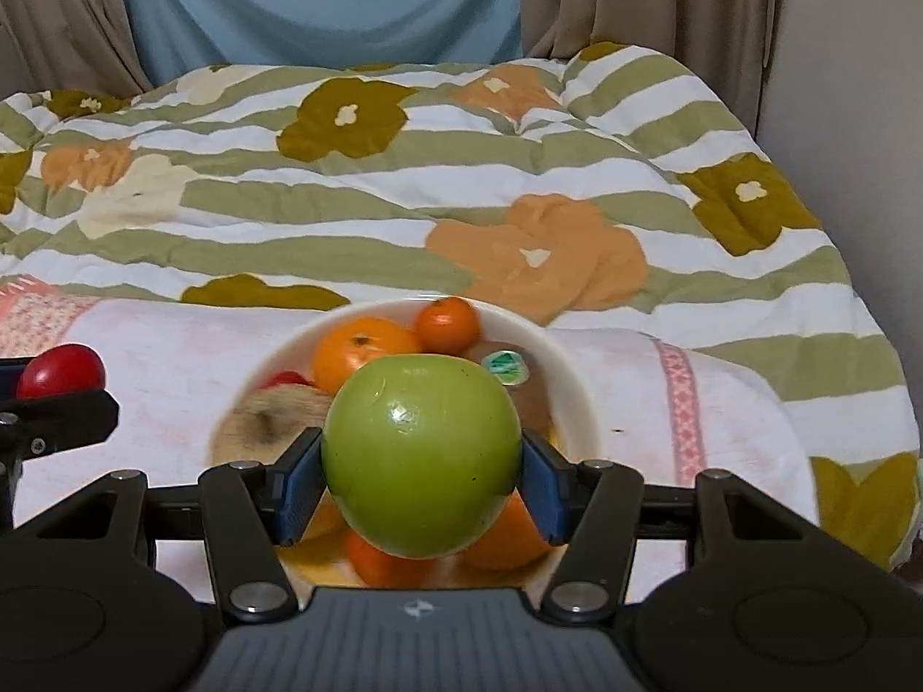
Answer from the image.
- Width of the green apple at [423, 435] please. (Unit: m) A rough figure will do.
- Something like 0.05 m.
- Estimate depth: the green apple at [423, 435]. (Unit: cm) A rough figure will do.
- About 12 cm from the camera.
